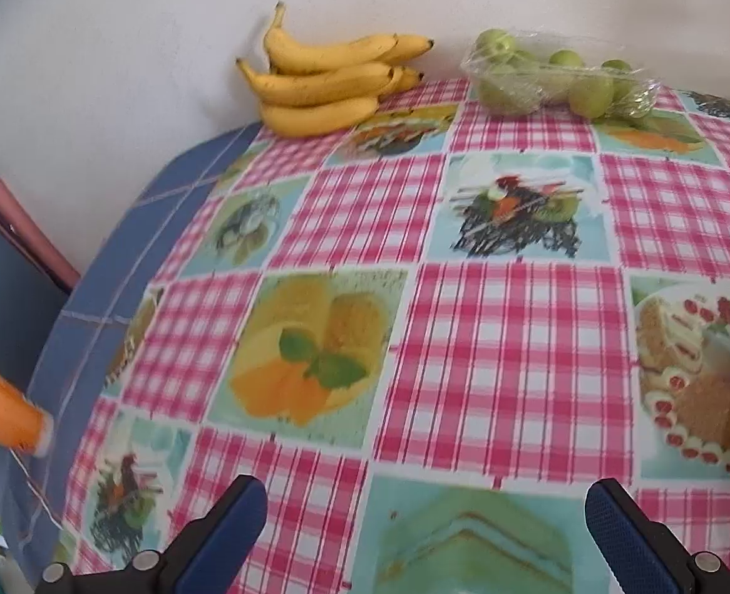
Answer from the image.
I'm trying to figure out if point (x=313, y=151) or point (x=712, y=473) is closer to the camera. Which?
point (x=712, y=473)
How far apart are point (x=712, y=473) and point (x=464, y=579) in real space, point to point?
4.9 inches
distance camera point (x=615, y=248)
7.7 inches
For this image, is point (x=464, y=579) less than 2.7 inches away from the camera?
no
Give me the range from the camera to point (x=478, y=111).
13.8 inches
